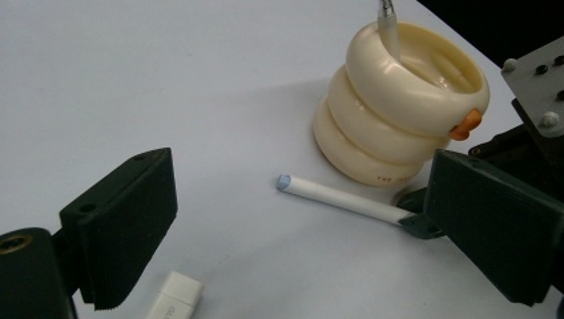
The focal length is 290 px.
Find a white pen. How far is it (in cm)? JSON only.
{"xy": [290, 184], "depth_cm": 21.0}
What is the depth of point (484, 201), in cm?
7.8
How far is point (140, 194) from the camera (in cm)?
7.3
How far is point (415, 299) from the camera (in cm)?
19.3
